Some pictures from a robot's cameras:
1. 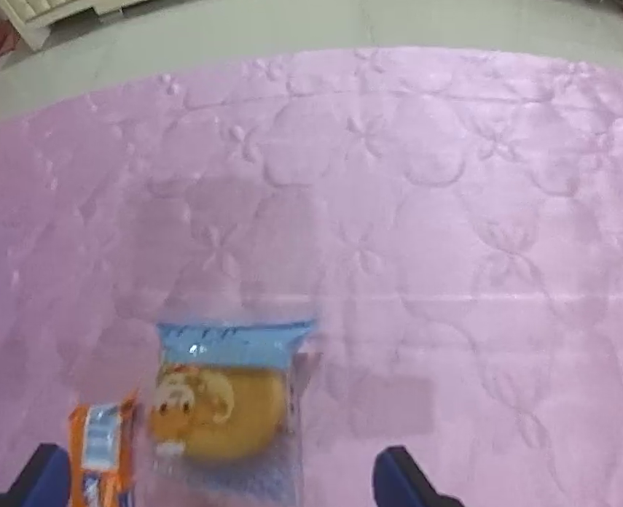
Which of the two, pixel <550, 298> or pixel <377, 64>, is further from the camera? Pixel <377, 64>.
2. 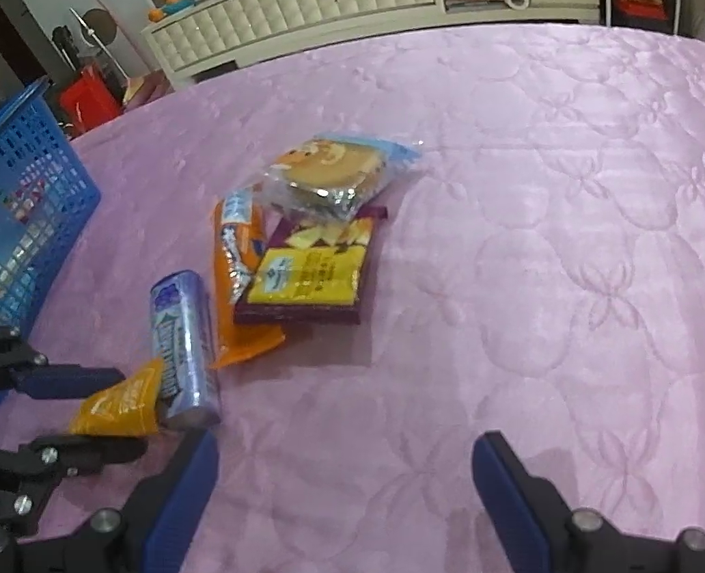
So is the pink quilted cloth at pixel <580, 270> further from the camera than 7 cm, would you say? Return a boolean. True
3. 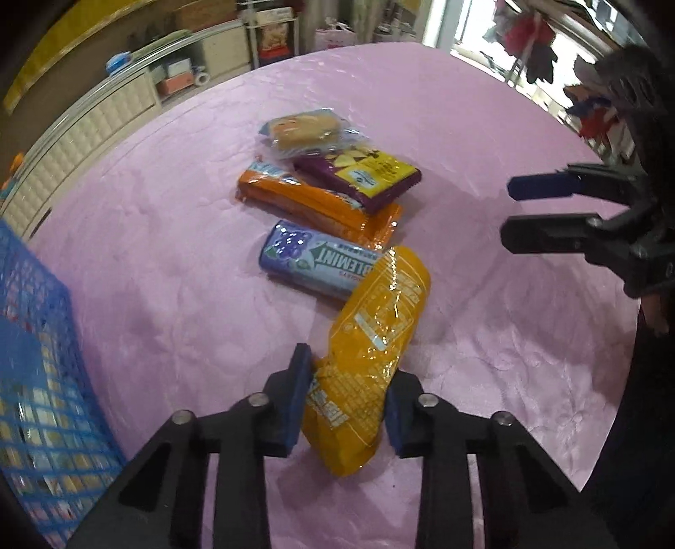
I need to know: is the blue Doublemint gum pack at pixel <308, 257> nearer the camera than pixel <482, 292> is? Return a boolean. True
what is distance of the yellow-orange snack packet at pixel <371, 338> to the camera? 9.9 cm.
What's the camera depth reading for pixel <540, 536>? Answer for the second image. 6.7 cm.
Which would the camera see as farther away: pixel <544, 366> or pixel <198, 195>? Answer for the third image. Pixel <198, 195>.
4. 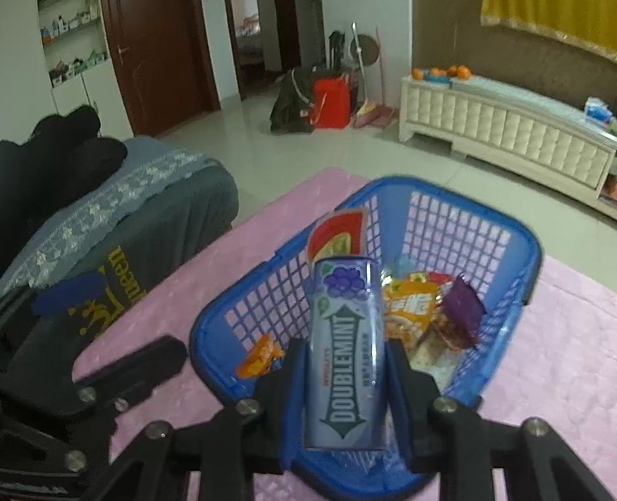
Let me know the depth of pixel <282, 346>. 26.6 cm.
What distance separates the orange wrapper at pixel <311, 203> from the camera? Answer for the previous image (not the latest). 14.4 cm.
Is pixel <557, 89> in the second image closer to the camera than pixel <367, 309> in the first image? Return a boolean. False
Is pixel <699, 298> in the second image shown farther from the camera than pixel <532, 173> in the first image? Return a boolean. False
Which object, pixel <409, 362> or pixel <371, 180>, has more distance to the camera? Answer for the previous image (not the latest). Pixel <371, 180>.
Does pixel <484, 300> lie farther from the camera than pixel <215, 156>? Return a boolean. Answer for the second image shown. False
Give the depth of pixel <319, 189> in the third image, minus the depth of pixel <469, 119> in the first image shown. -10.0 cm.
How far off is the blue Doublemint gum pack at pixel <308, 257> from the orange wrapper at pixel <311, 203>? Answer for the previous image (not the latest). 3.8 cm.
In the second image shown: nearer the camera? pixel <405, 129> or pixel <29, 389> Pixel <29, 389>.
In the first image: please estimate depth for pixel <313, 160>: 23.8 cm.
